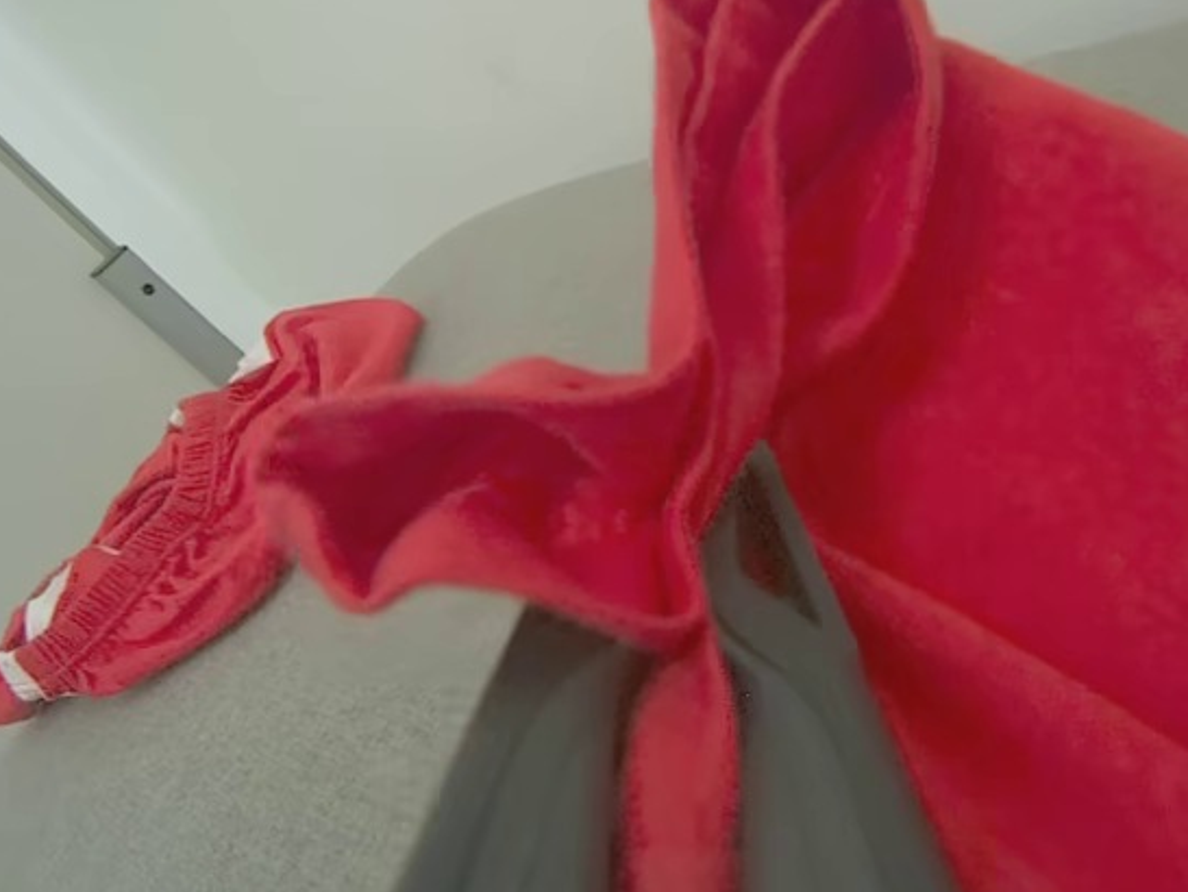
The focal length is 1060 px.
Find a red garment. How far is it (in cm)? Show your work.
Location: (181, 562)
Endpoints: (68, 692), (381, 301)
Apparent size = sqrt((381 - 68)^2 + (692 - 301)^2) = 501 px
Physical size: about 20.6 cm
Distance from the camera = focal length * physical size / apparent size = 1060 * 20.6 / 501 = 43.6 cm
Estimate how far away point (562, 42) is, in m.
0.672
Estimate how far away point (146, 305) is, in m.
1.046
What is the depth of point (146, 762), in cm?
36.2
